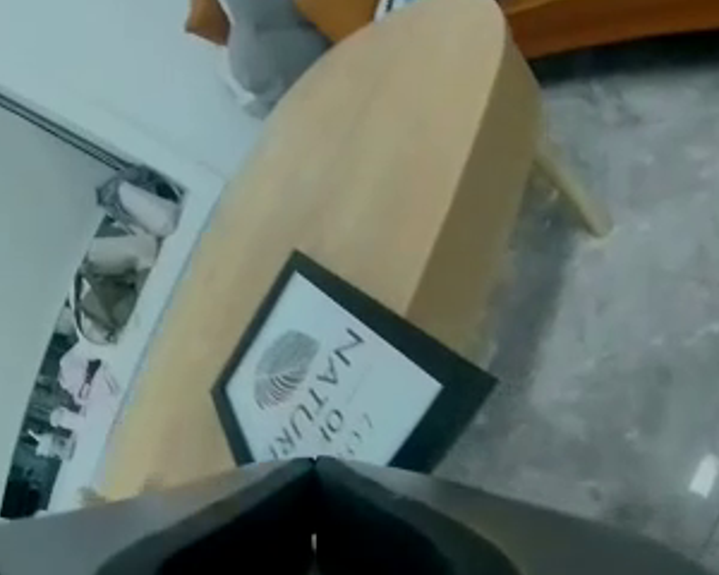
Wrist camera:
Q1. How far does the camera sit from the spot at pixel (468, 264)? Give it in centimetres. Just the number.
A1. 22.8

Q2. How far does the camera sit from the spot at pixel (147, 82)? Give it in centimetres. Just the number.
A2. 100.7

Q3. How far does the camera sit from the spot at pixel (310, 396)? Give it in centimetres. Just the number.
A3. 21.9

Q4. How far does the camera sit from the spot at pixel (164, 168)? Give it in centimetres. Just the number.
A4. 111.6

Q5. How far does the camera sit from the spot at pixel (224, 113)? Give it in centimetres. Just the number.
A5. 119.7

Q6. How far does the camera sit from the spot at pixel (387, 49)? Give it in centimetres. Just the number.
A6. 37.0

